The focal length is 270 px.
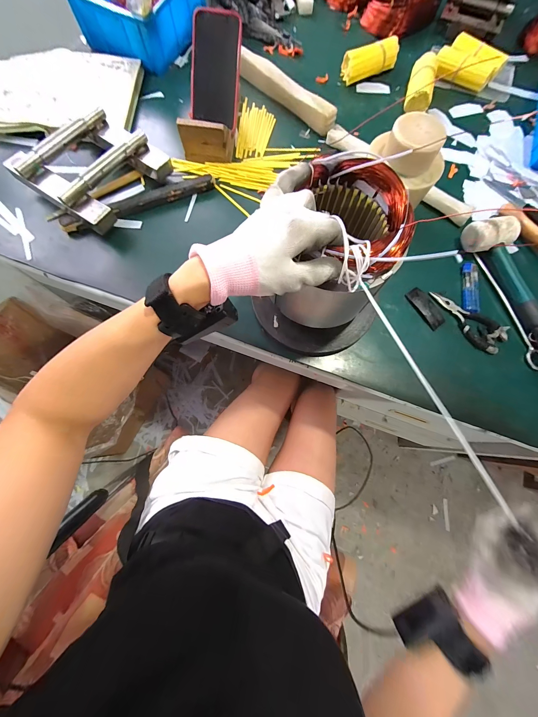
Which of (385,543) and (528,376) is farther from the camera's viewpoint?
(385,543)

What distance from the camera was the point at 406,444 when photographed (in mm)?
1048

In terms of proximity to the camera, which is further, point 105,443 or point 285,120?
point 105,443

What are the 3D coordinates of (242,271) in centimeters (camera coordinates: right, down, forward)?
(-2.2, -7.2, 21.8)

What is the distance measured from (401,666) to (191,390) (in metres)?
0.951

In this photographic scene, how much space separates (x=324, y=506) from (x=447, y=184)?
25.09 inches

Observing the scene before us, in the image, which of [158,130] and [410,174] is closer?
[410,174]

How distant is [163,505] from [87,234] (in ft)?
1.568

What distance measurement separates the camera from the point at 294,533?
465 mm

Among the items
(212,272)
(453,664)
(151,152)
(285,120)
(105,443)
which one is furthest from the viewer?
(105,443)

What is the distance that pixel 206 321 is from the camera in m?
0.276

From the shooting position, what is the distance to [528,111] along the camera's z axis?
0.525 meters

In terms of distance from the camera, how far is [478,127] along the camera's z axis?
52.1 cm

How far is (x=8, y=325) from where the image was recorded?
747mm

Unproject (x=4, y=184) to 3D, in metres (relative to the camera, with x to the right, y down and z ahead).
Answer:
(-0.456, -0.300, 0.457)

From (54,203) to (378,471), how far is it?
1.196 meters

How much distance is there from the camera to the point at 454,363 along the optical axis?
405mm

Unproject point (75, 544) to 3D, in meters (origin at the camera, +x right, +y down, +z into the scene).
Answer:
(-0.376, 0.362, 0.517)

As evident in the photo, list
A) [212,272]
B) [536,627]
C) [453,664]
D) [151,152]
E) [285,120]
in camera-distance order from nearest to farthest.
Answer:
[212,272]
[453,664]
[151,152]
[285,120]
[536,627]

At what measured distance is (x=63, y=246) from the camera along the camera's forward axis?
17.55 inches

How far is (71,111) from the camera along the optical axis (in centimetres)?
49.7

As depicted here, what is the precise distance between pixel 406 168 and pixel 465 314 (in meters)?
0.236

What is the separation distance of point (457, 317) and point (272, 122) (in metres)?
0.508
